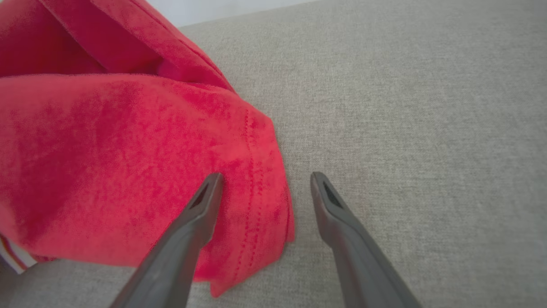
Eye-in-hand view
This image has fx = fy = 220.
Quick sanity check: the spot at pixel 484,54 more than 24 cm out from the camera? No.
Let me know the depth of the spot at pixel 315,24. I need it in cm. 21.1 cm.
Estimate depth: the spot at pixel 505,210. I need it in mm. 93 mm.
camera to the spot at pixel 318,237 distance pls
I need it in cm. 10.3 cm.
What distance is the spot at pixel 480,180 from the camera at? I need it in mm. 101 mm.
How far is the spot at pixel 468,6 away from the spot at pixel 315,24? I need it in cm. 13.6 cm.
